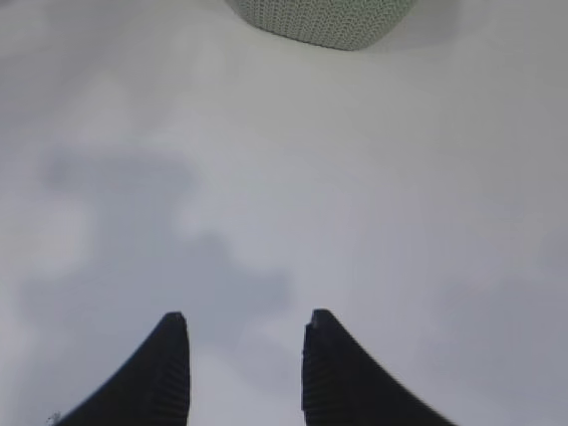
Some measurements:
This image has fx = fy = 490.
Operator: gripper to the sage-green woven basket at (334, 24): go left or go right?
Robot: right
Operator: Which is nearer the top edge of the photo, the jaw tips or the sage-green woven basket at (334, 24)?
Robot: the sage-green woven basket at (334, 24)
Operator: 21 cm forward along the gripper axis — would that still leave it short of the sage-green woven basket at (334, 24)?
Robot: yep
